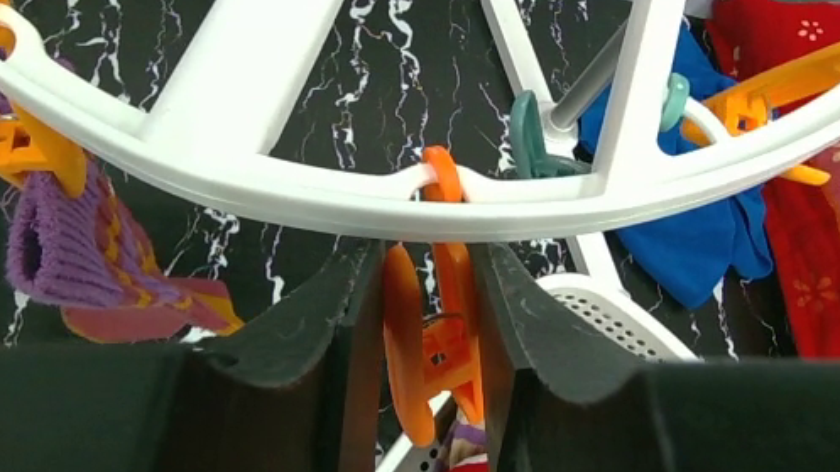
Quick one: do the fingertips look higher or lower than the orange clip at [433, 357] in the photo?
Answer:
Higher.
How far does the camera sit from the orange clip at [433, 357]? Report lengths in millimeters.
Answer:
141 millimeters.
